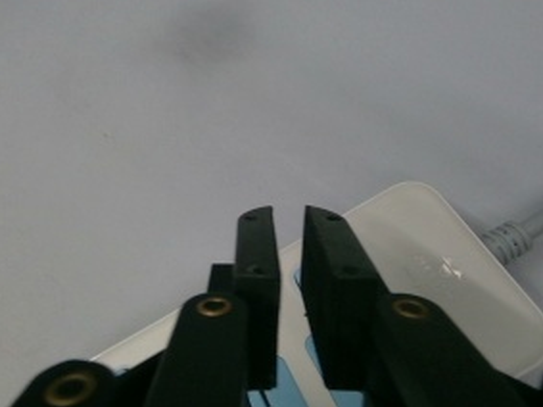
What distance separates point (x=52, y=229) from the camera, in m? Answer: 0.209
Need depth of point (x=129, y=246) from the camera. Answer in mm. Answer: 195
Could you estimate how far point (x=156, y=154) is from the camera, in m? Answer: 0.215
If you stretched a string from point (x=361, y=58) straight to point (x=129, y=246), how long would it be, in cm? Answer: 14.8
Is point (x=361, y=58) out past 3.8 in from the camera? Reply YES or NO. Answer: YES.
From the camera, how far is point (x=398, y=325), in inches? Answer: 2.6
